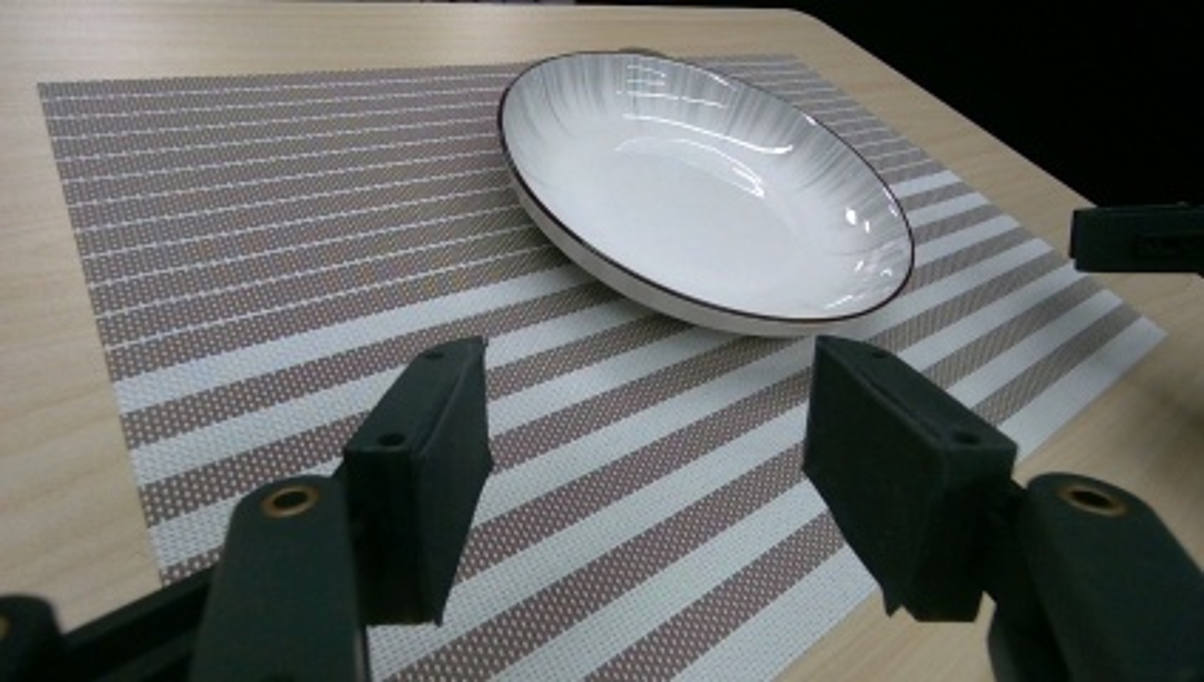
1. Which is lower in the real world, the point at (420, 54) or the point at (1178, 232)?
point at (420, 54)
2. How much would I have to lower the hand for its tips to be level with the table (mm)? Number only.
75
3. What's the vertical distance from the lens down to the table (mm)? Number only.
157
